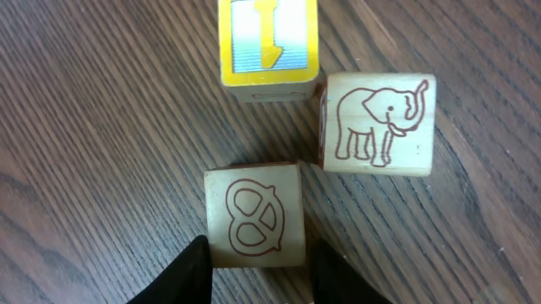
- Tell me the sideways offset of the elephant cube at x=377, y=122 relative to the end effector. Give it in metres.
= right: 0.031
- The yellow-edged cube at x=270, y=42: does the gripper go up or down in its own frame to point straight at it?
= up
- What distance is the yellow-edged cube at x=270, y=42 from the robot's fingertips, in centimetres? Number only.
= 6.8
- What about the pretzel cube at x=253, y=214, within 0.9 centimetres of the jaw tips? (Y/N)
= N.
